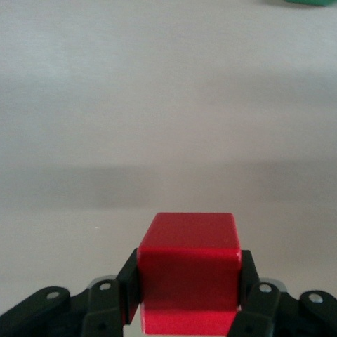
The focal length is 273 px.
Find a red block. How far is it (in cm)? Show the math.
Position in the image: (187, 270)
Endpoints: (139, 274), (239, 274)
Size in the image = 239 - 139 = 100 px
Actual size ≈ 4.7 cm
Depth = focal length * actual size / size in the image = 273 * 4.7 / 100 = 12.8 cm
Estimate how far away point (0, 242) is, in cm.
34.2
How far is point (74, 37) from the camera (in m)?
0.266
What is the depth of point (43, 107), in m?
0.288
